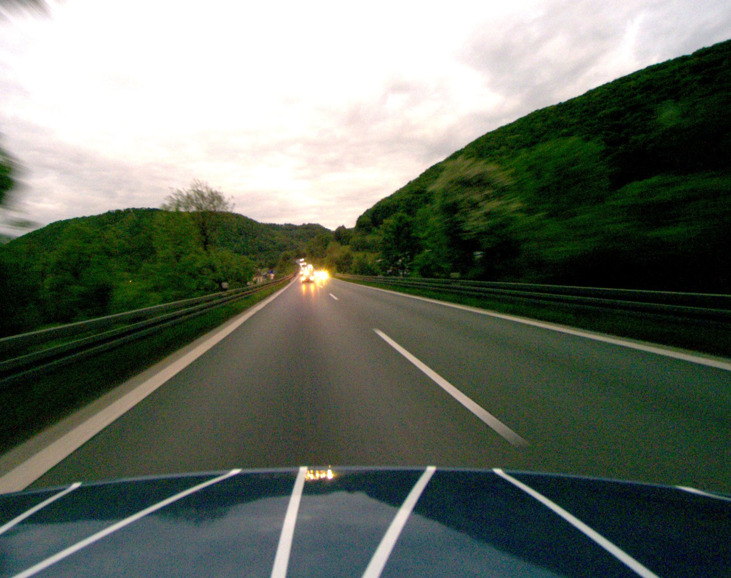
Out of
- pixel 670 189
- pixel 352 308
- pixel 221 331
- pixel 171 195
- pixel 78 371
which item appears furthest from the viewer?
pixel 171 195

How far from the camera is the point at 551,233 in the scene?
18.9m

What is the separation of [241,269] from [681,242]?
186ft

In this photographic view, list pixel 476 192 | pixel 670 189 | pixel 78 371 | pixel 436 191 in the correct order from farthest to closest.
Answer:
pixel 436 191, pixel 476 192, pixel 670 189, pixel 78 371

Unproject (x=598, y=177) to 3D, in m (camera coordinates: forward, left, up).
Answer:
(28.93, -15.69, 7.70)

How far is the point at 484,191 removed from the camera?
25.2 meters

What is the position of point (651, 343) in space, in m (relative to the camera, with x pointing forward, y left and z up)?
(8.09, -5.23, -1.00)

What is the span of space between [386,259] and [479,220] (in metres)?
29.3

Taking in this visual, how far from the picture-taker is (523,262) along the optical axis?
1746 centimetres

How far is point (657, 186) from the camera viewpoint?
684 inches

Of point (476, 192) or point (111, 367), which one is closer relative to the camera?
point (111, 367)

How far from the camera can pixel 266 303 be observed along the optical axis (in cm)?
2152

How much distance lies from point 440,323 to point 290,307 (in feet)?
28.8

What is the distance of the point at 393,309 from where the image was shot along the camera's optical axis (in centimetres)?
1588

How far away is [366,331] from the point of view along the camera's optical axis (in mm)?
10431

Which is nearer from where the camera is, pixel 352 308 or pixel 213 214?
pixel 352 308

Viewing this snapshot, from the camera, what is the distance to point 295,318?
13831mm

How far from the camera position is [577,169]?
3107 centimetres

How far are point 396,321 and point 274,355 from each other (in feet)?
17.9

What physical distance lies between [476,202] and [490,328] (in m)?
14.9

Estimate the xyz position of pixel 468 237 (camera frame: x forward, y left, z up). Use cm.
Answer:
(2540, -630, 326)

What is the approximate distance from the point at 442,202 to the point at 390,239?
2865 cm

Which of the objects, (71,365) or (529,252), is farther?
(529,252)
